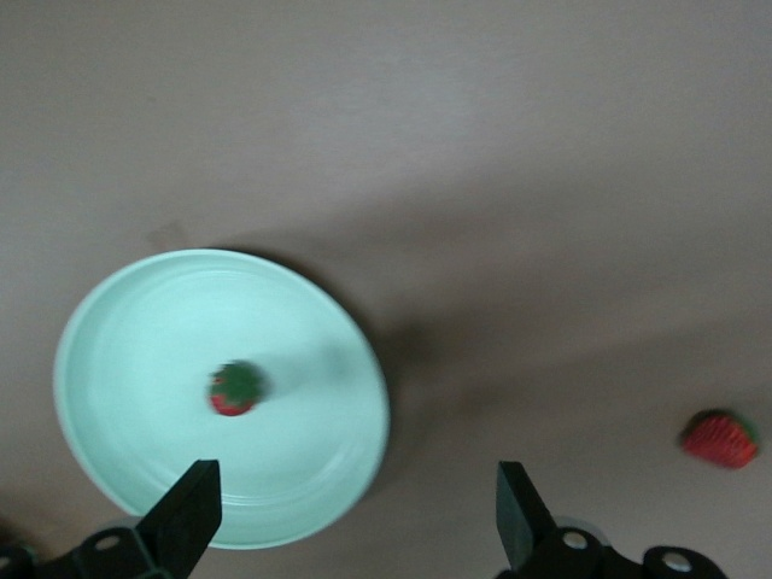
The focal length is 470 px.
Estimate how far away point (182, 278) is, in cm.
27.0
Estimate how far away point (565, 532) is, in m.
0.108
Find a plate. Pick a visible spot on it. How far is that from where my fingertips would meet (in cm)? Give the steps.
Where the fingertips would meet: pixel (360, 471), depth ≈ 16.4 cm
Plate: pixel (109, 319), depth ≈ 27.4 cm
Forward = object depth - fingertip depth = 27.4 - 16.4 = 11.0 cm
Right of the fingertips ≈ -15.5 cm
Down from the fingertips ≈ -4.8 cm
Total distance = √(forward² + right² + down²) = √(11.0² + (-15.5)² + (-4.8)²) = 19.6 cm
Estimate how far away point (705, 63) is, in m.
0.239
